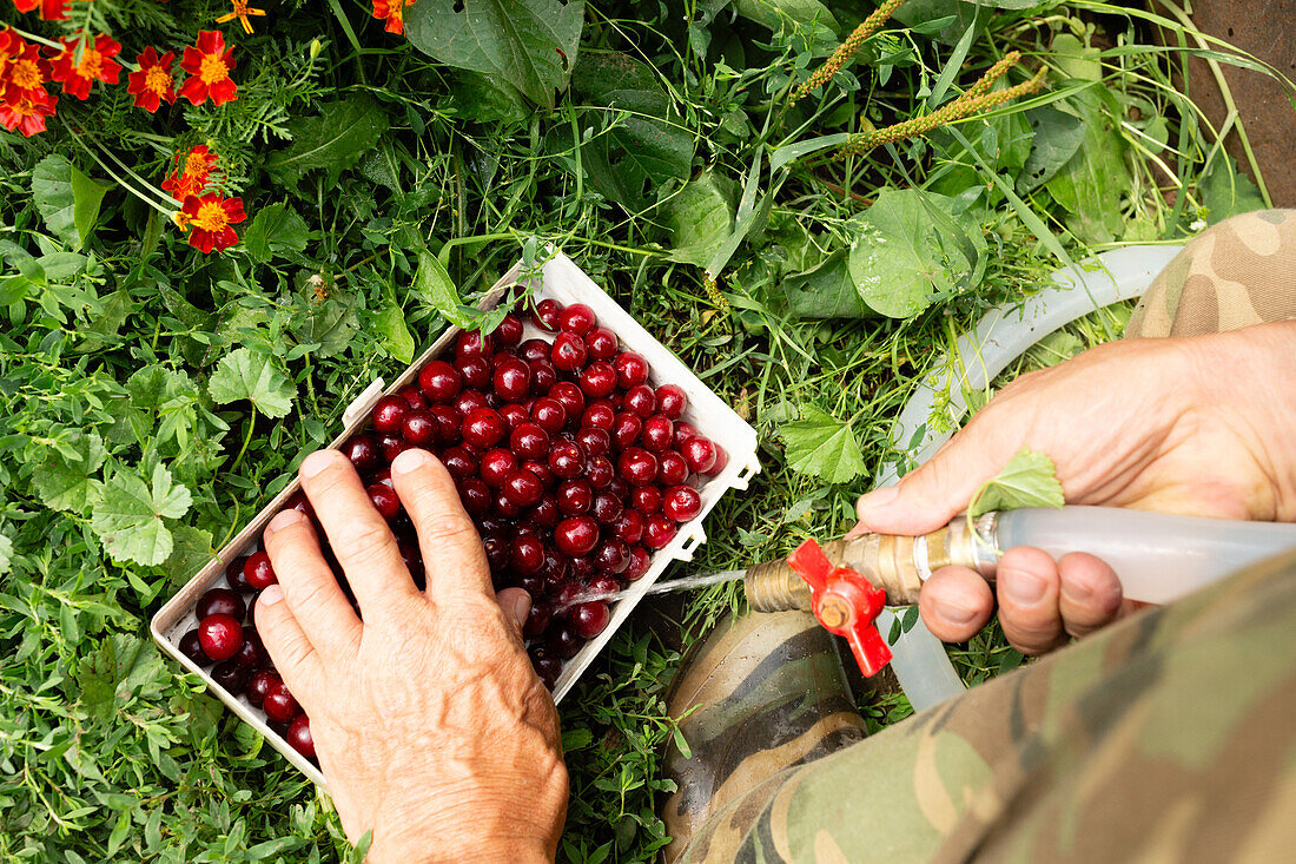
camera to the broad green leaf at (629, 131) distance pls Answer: 54.8 centimetres.
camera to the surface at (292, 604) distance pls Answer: 43.3 centimetres.
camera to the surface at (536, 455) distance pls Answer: 47.7 centimetres.
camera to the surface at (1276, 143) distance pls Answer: 66.8 centimetres.
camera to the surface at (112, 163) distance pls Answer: 48.9 centimetres.
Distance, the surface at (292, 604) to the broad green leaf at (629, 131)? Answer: 29.6 centimetres.
